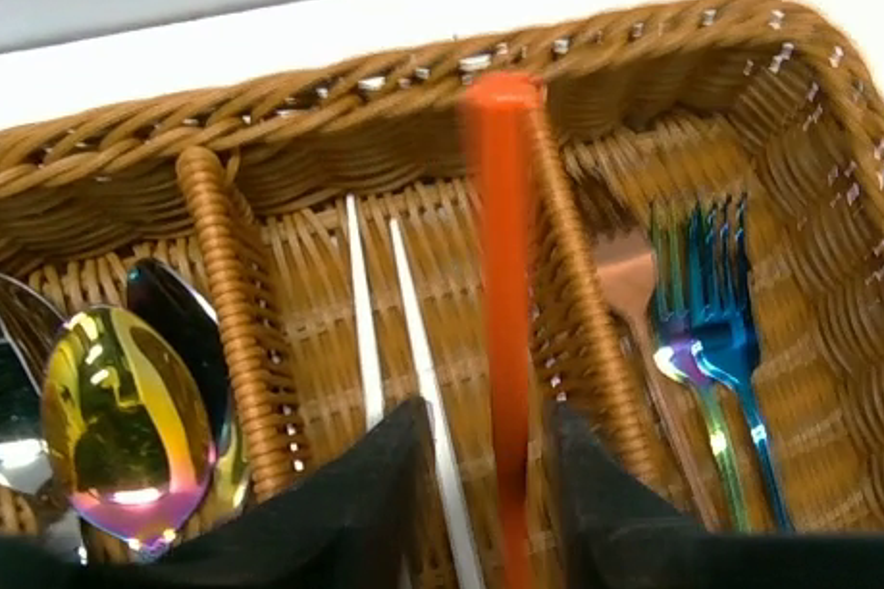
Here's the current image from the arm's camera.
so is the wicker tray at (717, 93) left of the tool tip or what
no
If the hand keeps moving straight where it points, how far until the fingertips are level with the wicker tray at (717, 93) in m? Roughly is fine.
0.13 m
